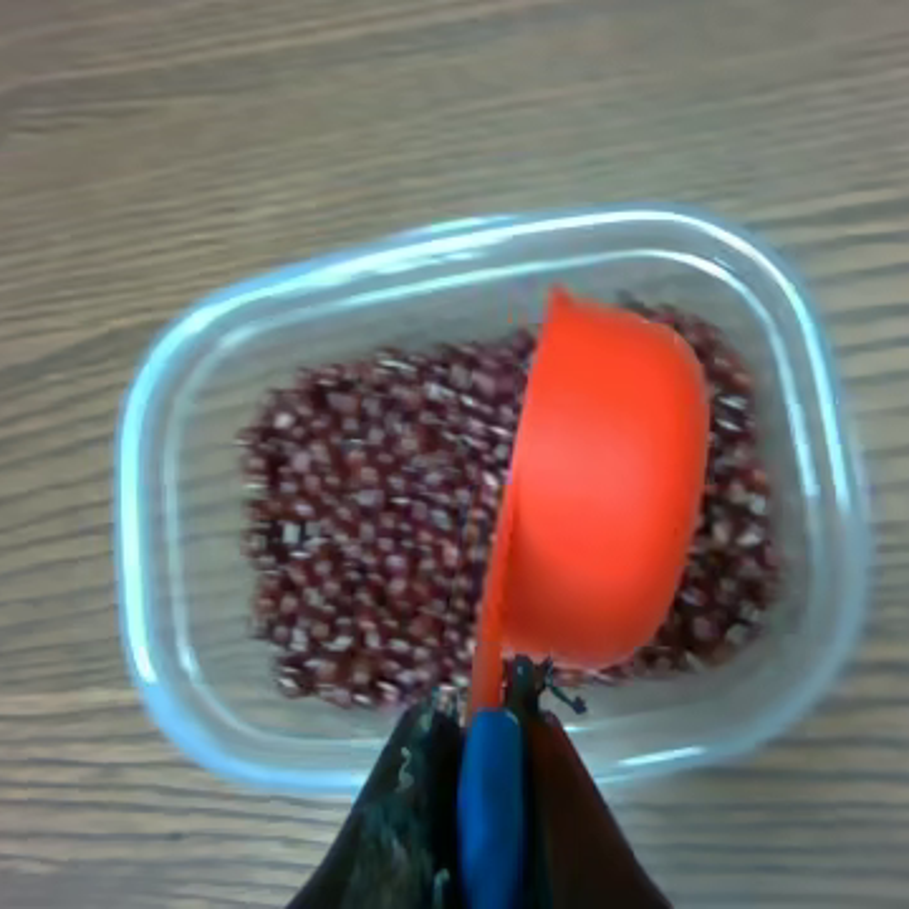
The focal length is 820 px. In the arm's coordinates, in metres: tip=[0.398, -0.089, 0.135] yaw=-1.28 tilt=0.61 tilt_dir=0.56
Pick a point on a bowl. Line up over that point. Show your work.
Bowl: pixel (453, 279)
Where the gripper would land: (588, 661)
Offset right in the picture ≈ -0.026 m
Offset up in the picture ≈ 0.086 m
Picture right, in the arm's axes = (cos(yaw), sin(yaw)) = (cos(-1.28), sin(-1.28)) = (0.287, -0.958)
Picture up, in the arm's axes = (-sin(yaw), cos(yaw)) = (0.958, 0.287)
Move = offset right × picture right + offset up × picture up = -0.026 × (0.287, -0.958) + 0.086 × (0.958, 0.287) = (0.075, 0.050) m
New position = tip + move = (0.398, -0.089) + (0.075, 0.050) = (0.473, -0.039) m
Distance to move = √(0.075² + 0.050²) = 0.090 m
Lined up to begin with (within 0.02 m)? 0.090 ≥ 0.02, so no
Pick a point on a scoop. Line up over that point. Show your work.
Scoop: pixel (609, 445)
Where the gripper would land: (588, 661)
Offset right in the picture ≈ 0.011 m
Offset up in the picture ≈ 0.038 m
Picture right, in the arm's axes = (cos(yaw), sin(yaw)) = (cos(-1.28), sin(-1.28)) = (0.287, -0.958)
Picture up, in the arm's axes = (-sin(yaw), cos(yaw)) = (0.958, 0.287)
Move = offset right × picture right + offset up × picture up = 0.011 × (0.287, -0.958) + 0.038 × (0.958, 0.287) = (0.040, 0.000) m
New position = tip + move = (0.398, -0.089) + (0.040, 0.000) = (0.438, -0.089) m
Distance to move = √(0.040² + 0.000²) = 0.040 m
Lined up to begin with (within 0.02 m)? 0.040 ≥ 0.02, so no
